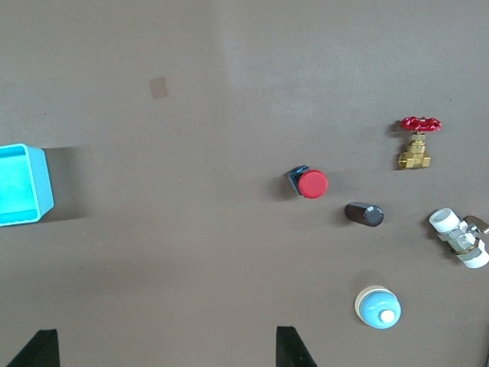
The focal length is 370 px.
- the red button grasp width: 3.9 centimetres.
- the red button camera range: 48.5 centimetres.
